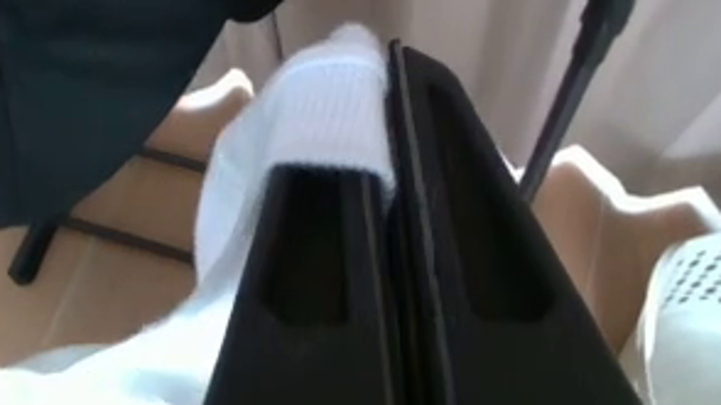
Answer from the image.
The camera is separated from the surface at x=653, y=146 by 125.8 cm.
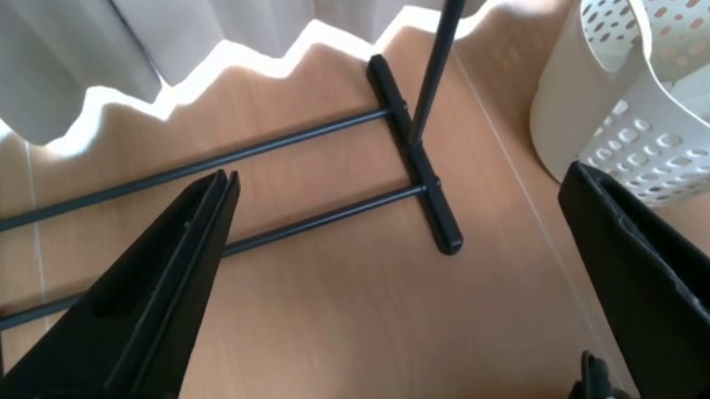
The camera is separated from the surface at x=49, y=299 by 73.9 cm.
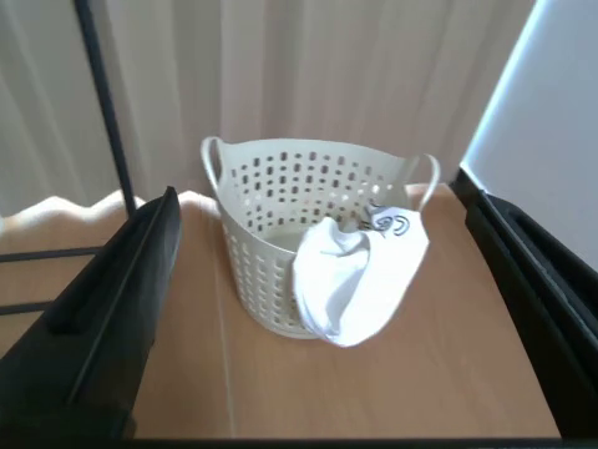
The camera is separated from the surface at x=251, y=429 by 77.6 cm.
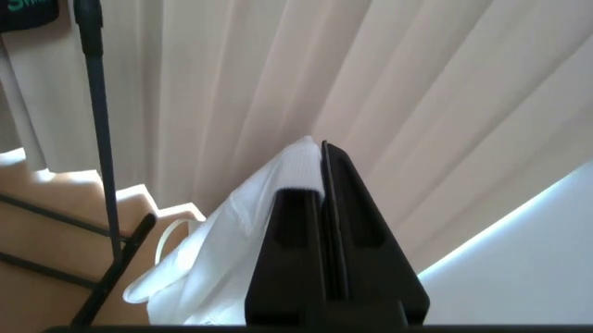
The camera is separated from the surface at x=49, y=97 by 85.7 cm.
